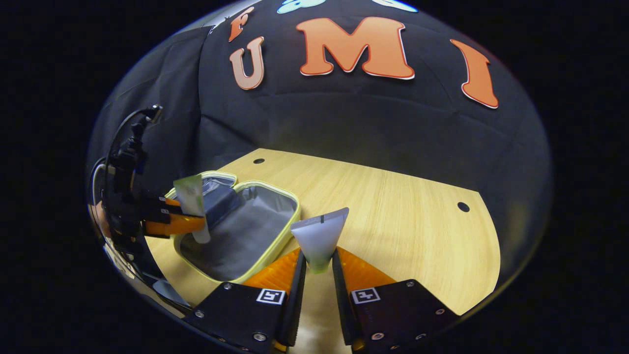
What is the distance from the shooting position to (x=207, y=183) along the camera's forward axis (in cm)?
45.0

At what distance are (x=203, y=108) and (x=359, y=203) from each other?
3.482 ft

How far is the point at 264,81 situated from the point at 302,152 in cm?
39.8

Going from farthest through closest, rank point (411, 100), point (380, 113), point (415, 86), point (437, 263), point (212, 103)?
point (212, 103) > point (380, 113) > point (411, 100) > point (415, 86) > point (437, 263)

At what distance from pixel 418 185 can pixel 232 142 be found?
3.046 ft

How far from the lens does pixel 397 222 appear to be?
1.129 ft

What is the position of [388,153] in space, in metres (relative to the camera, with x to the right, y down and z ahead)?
(0.245, -0.108, 0.491)

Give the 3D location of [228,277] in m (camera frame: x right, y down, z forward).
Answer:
(-0.174, 0.212, 0.217)

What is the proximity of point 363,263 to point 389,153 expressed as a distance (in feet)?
1.558

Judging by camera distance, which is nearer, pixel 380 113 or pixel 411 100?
pixel 411 100

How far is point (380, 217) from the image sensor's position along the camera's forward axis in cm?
36.5

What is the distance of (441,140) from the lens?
0.358 meters

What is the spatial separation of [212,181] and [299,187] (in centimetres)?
30.7

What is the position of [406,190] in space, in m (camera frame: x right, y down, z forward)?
(0.283, 0.030, 0.445)

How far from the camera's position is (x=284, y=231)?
0.262 m

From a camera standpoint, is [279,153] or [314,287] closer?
[314,287]

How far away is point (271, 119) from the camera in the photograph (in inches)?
24.61

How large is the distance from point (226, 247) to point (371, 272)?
0.317 metres

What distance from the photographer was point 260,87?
1.715ft

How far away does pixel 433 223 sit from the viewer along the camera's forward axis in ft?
1.044

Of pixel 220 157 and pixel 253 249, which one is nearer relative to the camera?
pixel 253 249

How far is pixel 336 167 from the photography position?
0.584 meters

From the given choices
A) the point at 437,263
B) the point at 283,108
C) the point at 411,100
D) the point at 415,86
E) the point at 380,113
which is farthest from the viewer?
the point at 283,108
